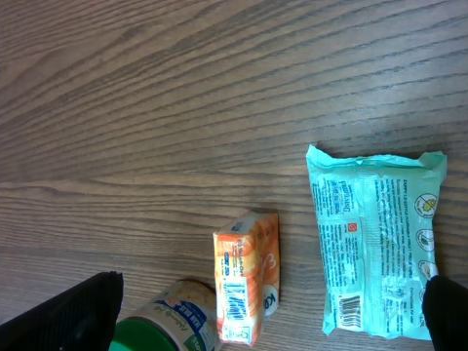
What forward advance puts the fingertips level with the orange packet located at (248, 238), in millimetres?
82 mm
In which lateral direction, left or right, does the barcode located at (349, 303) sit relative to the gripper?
right
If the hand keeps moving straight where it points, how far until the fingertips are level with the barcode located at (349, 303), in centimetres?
7.4 cm
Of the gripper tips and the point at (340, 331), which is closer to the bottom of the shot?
the point at (340, 331)
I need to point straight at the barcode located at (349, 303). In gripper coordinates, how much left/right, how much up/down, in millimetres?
right 47 mm, down 84 mm
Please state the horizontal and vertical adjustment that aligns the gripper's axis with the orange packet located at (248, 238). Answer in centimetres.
left 1.6 cm, down 4.1 cm
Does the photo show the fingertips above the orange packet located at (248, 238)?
no
